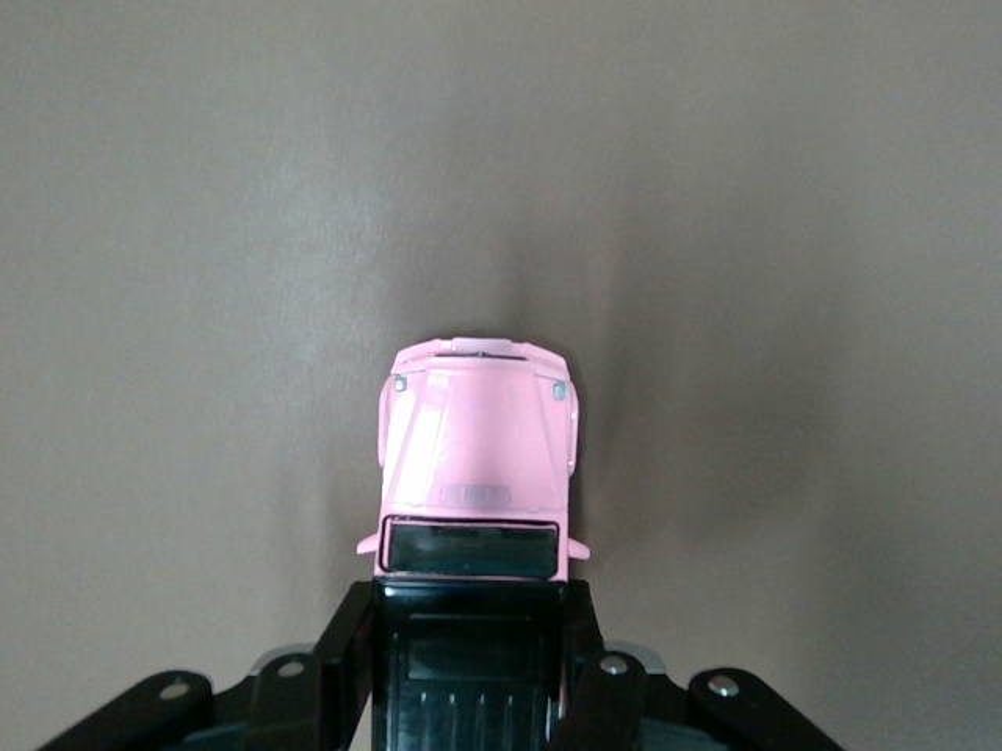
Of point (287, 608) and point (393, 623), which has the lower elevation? Point (287, 608).
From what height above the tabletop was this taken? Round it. ~17 cm.
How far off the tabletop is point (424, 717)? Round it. ~5 cm.
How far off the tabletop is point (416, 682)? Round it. ~5 cm.
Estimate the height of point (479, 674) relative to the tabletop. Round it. ~5 cm.
